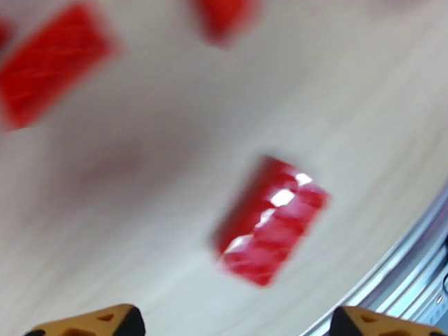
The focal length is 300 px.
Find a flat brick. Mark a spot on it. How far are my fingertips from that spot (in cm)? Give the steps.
Where the fingertips would meet: at (241, 322), depth: about 9.0 cm
Flat brick: at (270, 222), depth: about 14.3 cm
Forward = object depth - fingertip depth = 14.3 - 9.0 = 5.3 cm
Right of the fingertips: about 1.5 cm
Down from the fingertips: about -2.7 cm
Distance = sqrt(forward^2 + right^2 + down^2) = sqrt(5.3^2 + 1.5^2 + (-2.7)^2) = 6.1 cm
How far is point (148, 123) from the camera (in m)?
0.139
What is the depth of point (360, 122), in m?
0.164
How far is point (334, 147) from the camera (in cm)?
16.4
